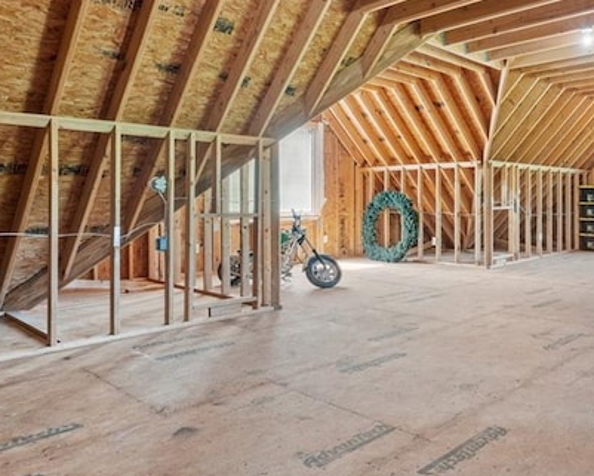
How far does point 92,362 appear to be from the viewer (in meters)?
3.95

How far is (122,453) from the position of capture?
2.52 meters

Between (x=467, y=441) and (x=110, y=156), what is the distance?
11.2 ft

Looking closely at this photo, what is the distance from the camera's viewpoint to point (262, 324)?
493 centimetres

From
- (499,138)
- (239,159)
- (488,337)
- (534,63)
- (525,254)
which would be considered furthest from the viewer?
(525,254)

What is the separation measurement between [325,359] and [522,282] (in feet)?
13.7

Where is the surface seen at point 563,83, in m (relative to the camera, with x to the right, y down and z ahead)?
(4.30, -2.48, 7.91)

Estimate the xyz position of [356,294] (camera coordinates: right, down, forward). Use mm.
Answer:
(723, 661, 6298)

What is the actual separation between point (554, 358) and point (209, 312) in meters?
3.03

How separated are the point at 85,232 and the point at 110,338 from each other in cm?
110

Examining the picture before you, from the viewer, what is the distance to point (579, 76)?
7.41 m

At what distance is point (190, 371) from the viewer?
3.64 meters

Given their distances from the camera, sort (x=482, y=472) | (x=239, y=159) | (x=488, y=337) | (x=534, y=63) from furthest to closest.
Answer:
(x=534, y=63), (x=239, y=159), (x=488, y=337), (x=482, y=472)

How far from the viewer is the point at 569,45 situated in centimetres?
587

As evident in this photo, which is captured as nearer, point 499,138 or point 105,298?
point 105,298

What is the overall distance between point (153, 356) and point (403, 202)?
19.6 ft

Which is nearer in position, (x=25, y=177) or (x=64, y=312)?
(x=25, y=177)

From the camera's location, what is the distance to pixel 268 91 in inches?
195

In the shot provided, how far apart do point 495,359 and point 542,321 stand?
1388 millimetres

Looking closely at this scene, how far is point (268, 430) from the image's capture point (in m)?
2.66

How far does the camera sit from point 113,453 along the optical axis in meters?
2.53

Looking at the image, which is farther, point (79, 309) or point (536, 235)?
point (536, 235)

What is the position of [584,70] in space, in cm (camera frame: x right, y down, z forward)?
(420, -245, 712)
